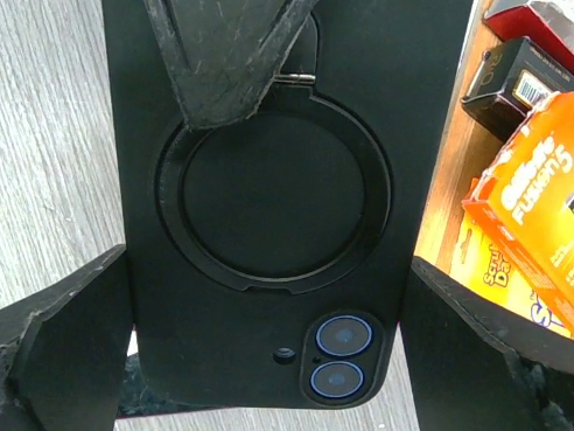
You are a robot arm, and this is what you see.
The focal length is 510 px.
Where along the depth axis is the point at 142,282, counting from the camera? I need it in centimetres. 12.5cm
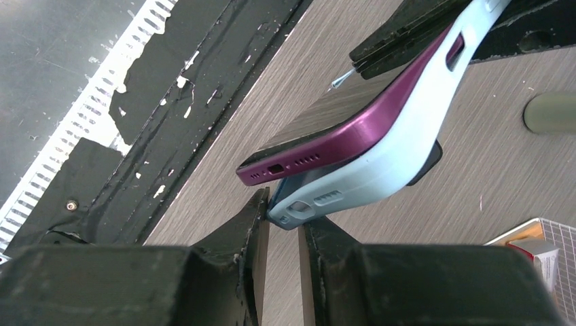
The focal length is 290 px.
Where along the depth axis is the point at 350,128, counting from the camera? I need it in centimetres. 7.1cm
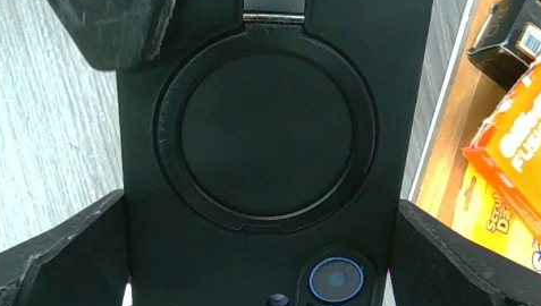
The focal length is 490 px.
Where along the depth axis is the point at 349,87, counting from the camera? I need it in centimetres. 12.0cm
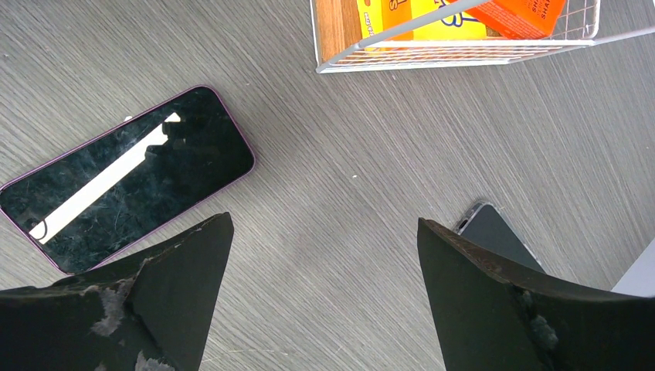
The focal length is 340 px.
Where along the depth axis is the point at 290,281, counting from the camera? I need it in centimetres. 28.2cm
